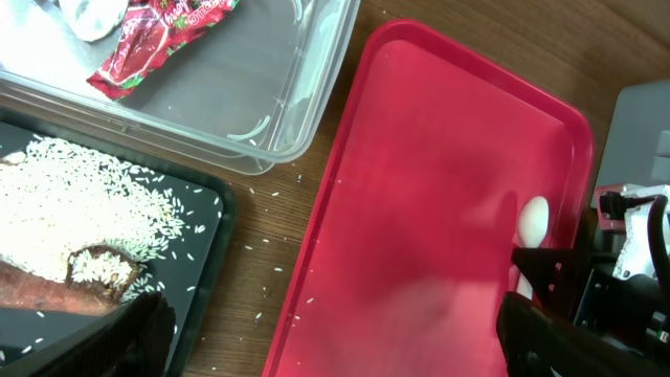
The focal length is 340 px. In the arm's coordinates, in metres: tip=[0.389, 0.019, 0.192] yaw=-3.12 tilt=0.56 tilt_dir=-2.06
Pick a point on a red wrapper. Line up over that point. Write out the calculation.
Red wrapper: pixel (163, 24)
Going straight down, the gripper lands at: (264, 235)
Offset right in the picture: about -0.079 m
Offset up in the picture: about 0.159 m
Picture right, in the arm's axes = (cos(yaw), sin(yaw)) = (cos(-3.12), sin(-3.12)) = (-1.000, -0.022)
Picture up, in the arm's axes = (-sin(yaw), cos(yaw)) = (0.022, -1.000)
Move = offset right * picture right + offset up * picture up = -0.079 * (-1.000, -0.022) + 0.159 * (0.022, -1.000) = (0.082, -0.157) m
New position = tip + move = (0.389, 0.019) + (0.082, -0.157) = (0.471, -0.138) m
Distance to move = sqrt(0.082^2 + (-0.157)^2) = 0.177 m
Lined up already (within 0.02 m)? 0.177 >= 0.02, so no
